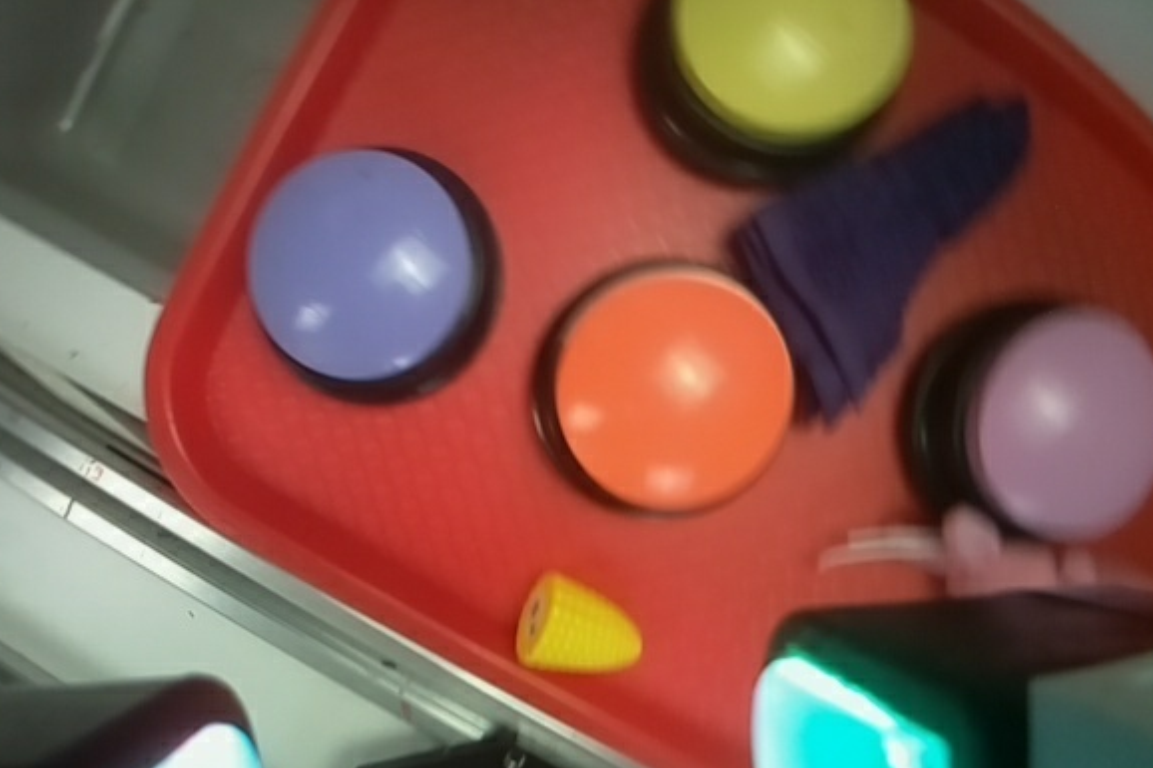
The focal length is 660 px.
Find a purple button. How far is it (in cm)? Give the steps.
Location: (366, 266)
Opposite edges: (248, 274), (495, 274)
Size in pixels = 495 − 248 = 247 px
Real size ≈ 8.0 cm
Depth = focal length × real size ÷ size in pixels = 660 × 8.0 ÷ 247 = 21.4 cm
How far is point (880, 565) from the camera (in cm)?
22.9
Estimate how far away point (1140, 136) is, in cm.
19.8
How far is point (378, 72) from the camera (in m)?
0.224
